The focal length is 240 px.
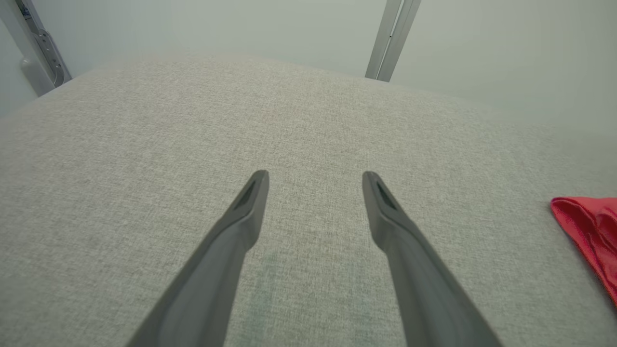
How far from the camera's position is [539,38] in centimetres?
53.5

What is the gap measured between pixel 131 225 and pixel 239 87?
0.191 meters

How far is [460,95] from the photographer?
2.158ft

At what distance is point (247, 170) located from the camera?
188 mm

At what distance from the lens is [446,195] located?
195 millimetres

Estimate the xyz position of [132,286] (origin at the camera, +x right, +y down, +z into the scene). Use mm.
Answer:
(-97, 68, 126)

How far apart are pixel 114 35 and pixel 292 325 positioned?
921mm

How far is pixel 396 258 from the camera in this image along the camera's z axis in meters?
0.073

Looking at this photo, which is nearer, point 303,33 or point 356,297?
point 356,297

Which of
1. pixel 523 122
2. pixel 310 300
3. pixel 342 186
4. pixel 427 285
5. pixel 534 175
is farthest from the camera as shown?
pixel 523 122

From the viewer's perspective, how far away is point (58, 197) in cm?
15.5

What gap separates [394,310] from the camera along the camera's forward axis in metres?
0.134

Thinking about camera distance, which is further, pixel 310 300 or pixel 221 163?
pixel 221 163

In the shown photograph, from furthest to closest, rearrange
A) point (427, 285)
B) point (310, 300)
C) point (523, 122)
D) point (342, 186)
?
point (523, 122)
point (342, 186)
point (310, 300)
point (427, 285)

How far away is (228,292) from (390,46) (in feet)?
2.237

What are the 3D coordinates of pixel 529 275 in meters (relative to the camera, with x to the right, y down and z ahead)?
(0.152, 0.077, 0.155)

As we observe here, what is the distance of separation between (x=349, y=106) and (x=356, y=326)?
0.221 m

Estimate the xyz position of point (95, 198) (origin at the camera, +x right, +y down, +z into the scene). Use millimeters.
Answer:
(-147, 24, 158)

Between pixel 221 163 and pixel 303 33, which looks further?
pixel 303 33

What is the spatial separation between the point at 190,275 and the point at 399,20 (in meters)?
0.678

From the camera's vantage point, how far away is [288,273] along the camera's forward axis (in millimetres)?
140

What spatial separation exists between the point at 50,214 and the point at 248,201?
6.37 inches

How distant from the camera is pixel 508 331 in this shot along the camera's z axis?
0.132 m
